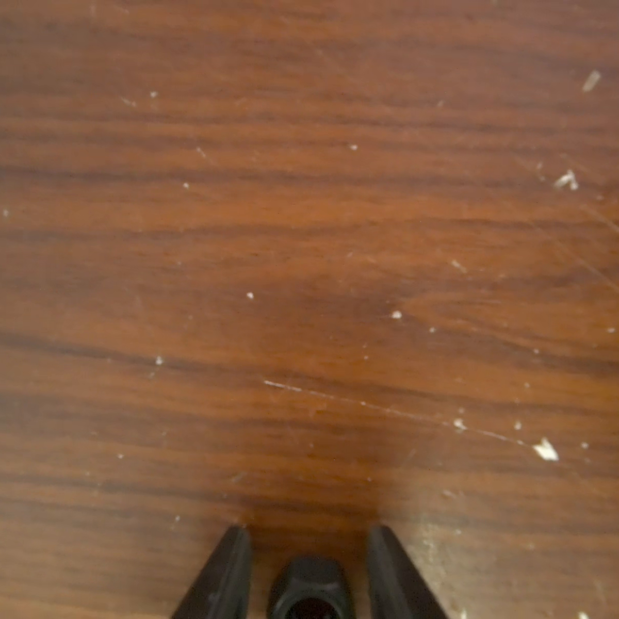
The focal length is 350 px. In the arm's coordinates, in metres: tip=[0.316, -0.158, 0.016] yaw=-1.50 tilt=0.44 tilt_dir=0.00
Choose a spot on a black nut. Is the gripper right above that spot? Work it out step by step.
Black nut: pixel (310, 590)
Where the gripper would land: (304, 534)
Offset right in the picture ≈ 0.001 m
Offset up in the picture ≈ -0.005 m
Picture right, in the arm's axes = (cos(yaw), sin(yaw)) = (cos(-1.50), sin(-1.50)) = (0.071, -0.997)
Picture up, in the arm's axes = (-sin(yaw), cos(yaw)) = (0.997, 0.071)
Move = offset right × picture right + offset up × picture up = 0.001 × (0.071, -0.997) + (-0.005) × (0.997, 0.071) = (-0.005, -0.001) m
New position = tip + move = (0.316, -0.158) + (-0.005, -0.001) = (0.311, -0.159) m
Distance to move = √((-0.005)² + (-0.001)²) = 0.005 m
Lined up (within 0.02 m)? 0.005 < 0.02, so yes
